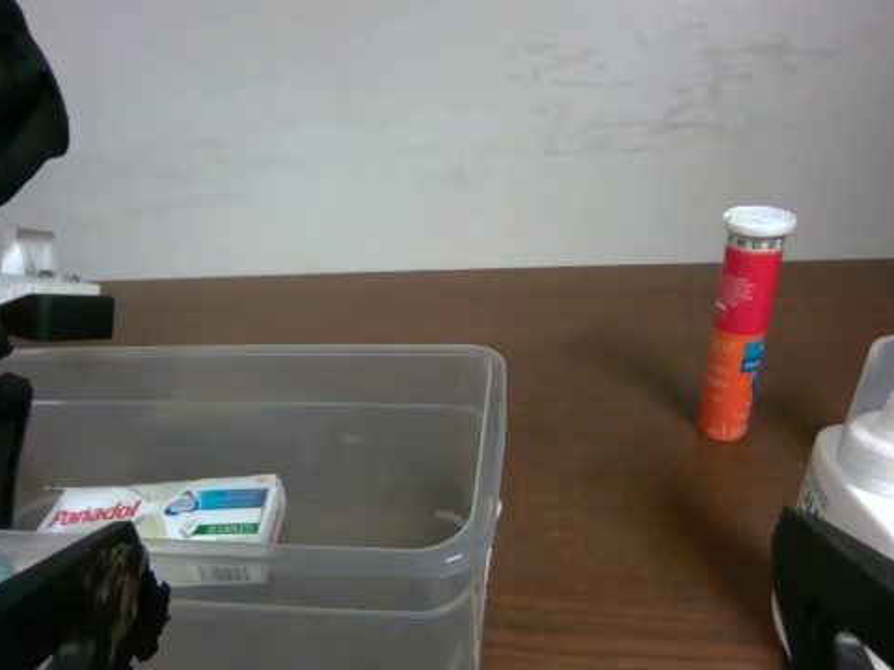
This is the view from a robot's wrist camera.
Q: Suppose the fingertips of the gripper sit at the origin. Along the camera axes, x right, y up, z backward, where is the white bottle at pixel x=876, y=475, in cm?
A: (14.3, -1.1, -9.9)
